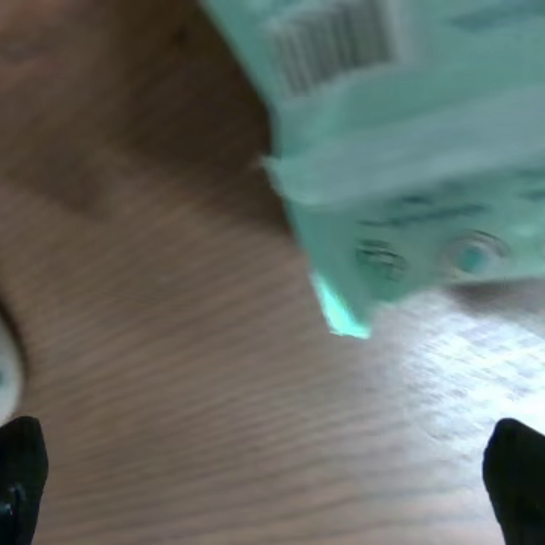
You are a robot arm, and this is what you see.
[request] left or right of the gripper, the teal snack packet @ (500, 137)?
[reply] Right, judging by the image.
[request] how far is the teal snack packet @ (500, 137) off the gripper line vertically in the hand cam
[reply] 2.2 inches up in the wrist view.
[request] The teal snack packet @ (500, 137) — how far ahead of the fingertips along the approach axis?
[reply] Approximately 0.5 inches.
